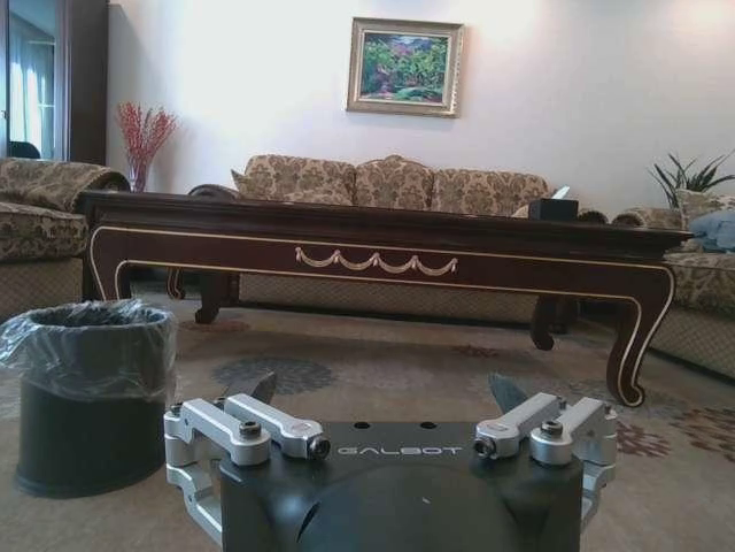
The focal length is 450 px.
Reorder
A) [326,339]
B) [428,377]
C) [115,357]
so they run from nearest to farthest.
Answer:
[115,357] → [428,377] → [326,339]

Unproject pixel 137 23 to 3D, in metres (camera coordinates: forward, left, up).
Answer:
(3.263, 1.647, 1.870)

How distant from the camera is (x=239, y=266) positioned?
126.7cm

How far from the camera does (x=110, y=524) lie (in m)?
0.621

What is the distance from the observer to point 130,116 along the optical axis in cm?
308.1

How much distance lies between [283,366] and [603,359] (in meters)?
1.319

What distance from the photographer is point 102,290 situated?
50.45 inches

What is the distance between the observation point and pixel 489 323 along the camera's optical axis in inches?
97.40

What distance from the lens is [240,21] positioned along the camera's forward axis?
323.0cm

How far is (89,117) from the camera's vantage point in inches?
123.17

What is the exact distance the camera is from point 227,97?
328.7 centimetres

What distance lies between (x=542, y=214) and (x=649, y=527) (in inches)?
36.54

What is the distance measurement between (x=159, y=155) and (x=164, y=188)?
0.277 meters

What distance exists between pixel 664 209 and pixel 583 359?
844 millimetres

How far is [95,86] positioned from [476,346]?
315.5 cm

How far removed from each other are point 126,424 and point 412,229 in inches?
32.65

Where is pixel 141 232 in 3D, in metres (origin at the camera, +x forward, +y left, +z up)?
(1.284, 0.632, 0.133)

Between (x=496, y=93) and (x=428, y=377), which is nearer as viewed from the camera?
(x=428, y=377)

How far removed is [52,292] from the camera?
5.659 feet

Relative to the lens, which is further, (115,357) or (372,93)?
(372,93)

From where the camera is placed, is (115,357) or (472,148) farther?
(472,148)

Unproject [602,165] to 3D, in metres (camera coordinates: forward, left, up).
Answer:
(3.195, -1.714, 0.815)

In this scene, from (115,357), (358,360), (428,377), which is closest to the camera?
(115,357)
